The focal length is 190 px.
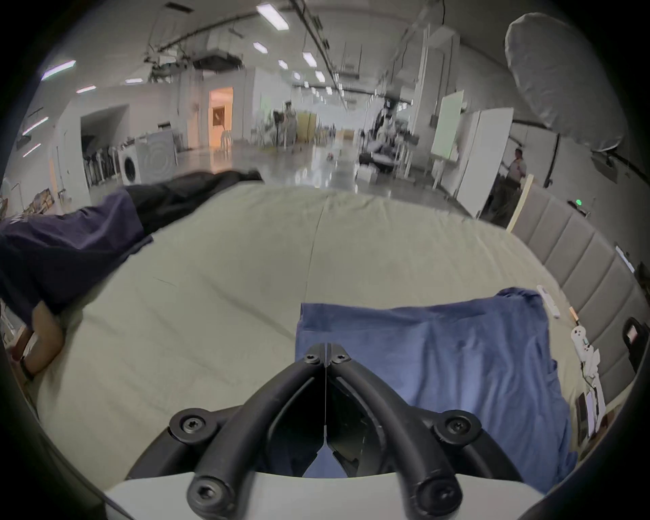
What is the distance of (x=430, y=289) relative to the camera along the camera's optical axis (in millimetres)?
360

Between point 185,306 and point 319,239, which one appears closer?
point 185,306

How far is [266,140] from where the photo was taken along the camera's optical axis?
5.093 meters

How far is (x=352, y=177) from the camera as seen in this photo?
298.1 cm

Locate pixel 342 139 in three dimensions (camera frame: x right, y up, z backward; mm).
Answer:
(602, 4135, -5758)

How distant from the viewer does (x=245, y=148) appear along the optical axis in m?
4.885

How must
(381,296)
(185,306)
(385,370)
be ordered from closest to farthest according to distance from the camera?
(385,370) → (185,306) → (381,296)

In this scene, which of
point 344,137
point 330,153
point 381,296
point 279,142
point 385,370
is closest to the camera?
point 385,370

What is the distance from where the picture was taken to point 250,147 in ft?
16.524

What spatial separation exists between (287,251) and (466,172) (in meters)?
3.501

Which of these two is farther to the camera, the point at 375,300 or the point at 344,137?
the point at 344,137

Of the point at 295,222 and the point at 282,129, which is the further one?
the point at 282,129

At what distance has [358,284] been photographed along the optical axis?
13.87 inches

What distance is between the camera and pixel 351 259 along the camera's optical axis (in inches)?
16.20

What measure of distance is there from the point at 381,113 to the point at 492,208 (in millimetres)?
3354

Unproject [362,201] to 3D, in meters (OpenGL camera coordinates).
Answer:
(0.139, 0.223, -0.699)

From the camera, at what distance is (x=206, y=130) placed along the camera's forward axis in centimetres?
501.5

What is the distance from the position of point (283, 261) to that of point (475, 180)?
10.578ft

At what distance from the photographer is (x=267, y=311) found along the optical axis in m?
0.280

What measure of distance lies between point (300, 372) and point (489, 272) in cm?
61.8

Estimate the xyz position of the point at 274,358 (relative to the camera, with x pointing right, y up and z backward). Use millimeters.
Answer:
(-65, -125, -224)

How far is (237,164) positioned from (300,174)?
1540mm

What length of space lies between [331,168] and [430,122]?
3.526 m
